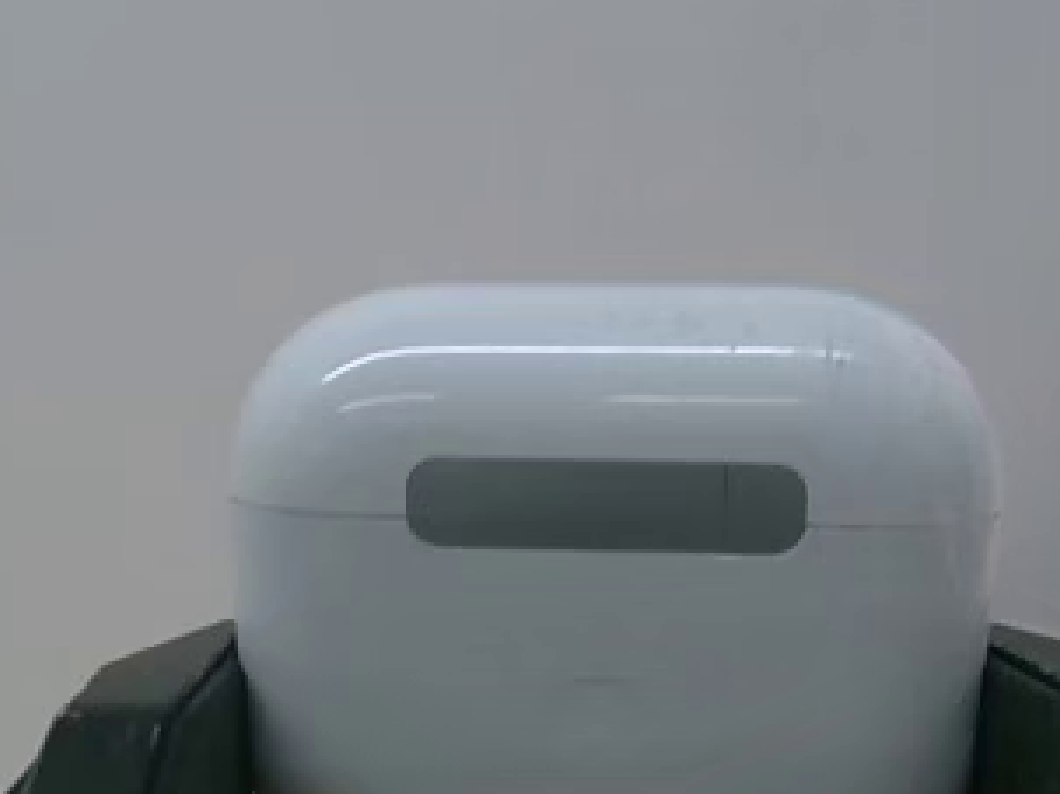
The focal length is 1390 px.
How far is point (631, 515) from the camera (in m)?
0.084
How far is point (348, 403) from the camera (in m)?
0.085
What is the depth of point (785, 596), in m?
0.084
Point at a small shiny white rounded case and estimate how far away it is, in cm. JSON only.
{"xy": [613, 571], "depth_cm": 8.5}
